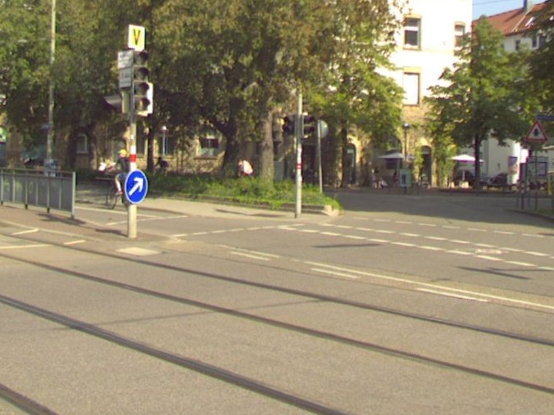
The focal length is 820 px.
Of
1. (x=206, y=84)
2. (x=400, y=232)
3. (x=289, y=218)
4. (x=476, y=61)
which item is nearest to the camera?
(x=400, y=232)

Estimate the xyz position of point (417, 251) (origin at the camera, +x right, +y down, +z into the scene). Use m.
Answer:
(2.33, 0.70, 14.19)

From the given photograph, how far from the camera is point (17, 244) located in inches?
525

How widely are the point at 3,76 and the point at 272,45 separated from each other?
62.4 feet

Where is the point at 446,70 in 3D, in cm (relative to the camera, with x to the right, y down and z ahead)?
(1115, -889, 5532)

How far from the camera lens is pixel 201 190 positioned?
1109 inches

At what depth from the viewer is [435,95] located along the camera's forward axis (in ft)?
180

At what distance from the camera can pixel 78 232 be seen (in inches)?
587

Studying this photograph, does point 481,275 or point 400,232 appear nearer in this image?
point 481,275

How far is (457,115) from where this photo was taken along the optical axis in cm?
4447

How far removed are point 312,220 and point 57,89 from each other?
69.5 ft

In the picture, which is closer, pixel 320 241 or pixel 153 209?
pixel 320 241

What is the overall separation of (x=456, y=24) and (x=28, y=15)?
2956cm

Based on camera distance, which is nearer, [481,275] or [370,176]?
[481,275]

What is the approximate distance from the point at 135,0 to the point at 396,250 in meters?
20.7

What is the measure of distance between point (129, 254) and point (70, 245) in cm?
162

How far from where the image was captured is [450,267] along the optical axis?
1203cm

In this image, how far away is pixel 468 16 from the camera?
5572 centimetres

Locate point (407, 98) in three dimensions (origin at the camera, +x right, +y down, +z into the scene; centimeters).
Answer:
(844, -701, 5446)

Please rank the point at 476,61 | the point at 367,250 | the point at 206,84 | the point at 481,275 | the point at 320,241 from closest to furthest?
1. the point at 481,275
2. the point at 367,250
3. the point at 320,241
4. the point at 206,84
5. the point at 476,61

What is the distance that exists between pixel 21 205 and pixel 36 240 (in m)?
6.27

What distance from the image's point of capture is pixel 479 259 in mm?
13315

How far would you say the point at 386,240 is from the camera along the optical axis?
16.3 metres
